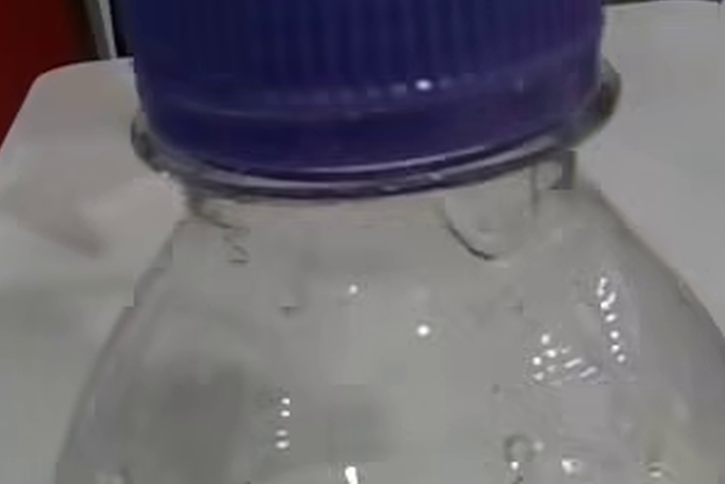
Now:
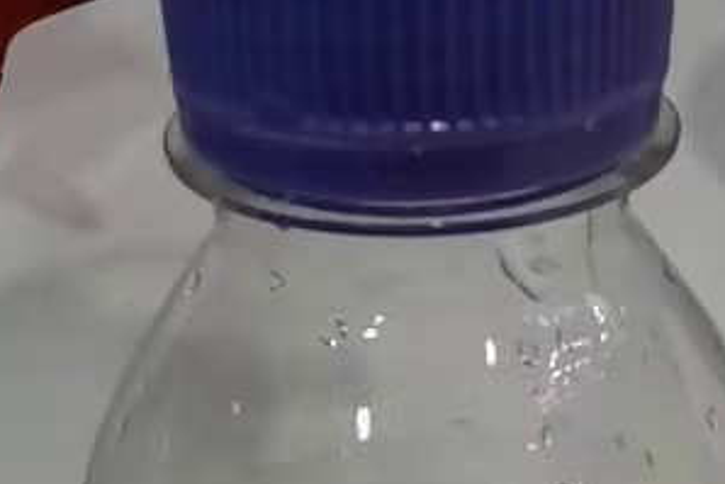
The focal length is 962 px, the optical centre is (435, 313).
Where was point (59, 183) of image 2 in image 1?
[64, 209]
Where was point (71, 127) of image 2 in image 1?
[86, 161]
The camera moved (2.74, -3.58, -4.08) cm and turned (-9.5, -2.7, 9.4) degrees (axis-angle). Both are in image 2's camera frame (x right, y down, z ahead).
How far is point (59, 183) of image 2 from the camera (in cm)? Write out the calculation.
Match in image 1: (64, 209)
Lens distortion: small
With the camera's turn undone = (64, 209) rotated by (9.5, 2.7, -9.4) degrees = (81, 107)
Disparity in y = 107 - 183 = -76 px
Pixels from centre = 107 - 313 = -206 px
Depth = (focal length * move down - pixels from centre * move ahead) / disparity = (962 * (-3.58) - (-206) * (-4.08)) / (-76) = (-3443.96 - 840.48) / (-76) = -4284.44 / (-76) = 56.4 cm
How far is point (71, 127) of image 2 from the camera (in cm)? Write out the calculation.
Match in image 1: (86, 161)
Lens distortion: small
With the camera's turn undone = (86, 161) rotated by (9.5, 2.7, -9.4) degrees = (91, 54)
Disparity in y = 54 - 127 = -73 px
Pixels from centre = 54 - 313 = -259 px
Depth = (focal length * move down - pixels from centre * move ahead) / disparity = (962 * (-3.58) - (-259) * (-4.08)) / (-73) = (-3443.96 - 1056.72) / (-73) = -4500.68 / (-73) = 61.7 cm
